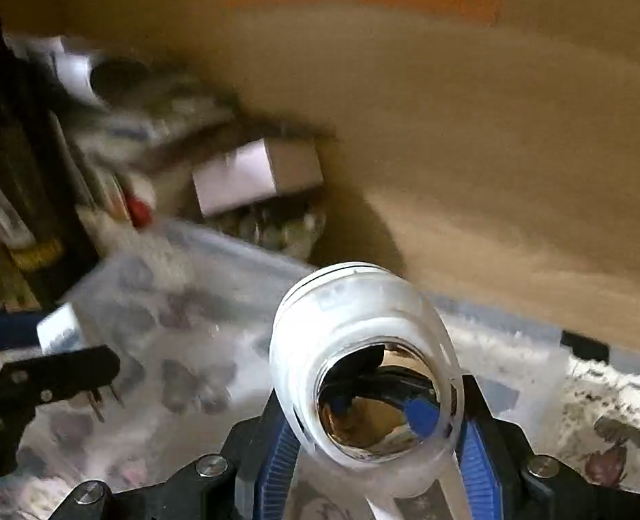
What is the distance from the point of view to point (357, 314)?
0.102 m

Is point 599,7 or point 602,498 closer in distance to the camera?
point 602,498

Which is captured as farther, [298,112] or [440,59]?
[298,112]

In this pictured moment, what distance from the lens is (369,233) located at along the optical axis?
1.149 ft

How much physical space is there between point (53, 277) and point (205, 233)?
6.25 inches

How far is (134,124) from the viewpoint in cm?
27.0

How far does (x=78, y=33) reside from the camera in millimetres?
379

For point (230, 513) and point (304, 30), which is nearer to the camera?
point (230, 513)

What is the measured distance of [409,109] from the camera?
0.896 ft

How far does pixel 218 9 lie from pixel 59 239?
0.725 ft

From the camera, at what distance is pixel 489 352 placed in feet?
0.840

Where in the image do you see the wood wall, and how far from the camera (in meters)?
(624, 119), 0.197 meters

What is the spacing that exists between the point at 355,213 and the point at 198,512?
0.982 ft

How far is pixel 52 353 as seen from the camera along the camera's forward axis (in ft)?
0.505

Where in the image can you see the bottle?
[10,140]

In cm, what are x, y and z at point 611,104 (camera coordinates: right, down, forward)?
(17.2, -9.8, 19.7)

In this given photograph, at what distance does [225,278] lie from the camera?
29.4cm

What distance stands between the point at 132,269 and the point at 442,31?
9.67 inches

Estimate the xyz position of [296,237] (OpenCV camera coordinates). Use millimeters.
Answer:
(-17, -16, 299)
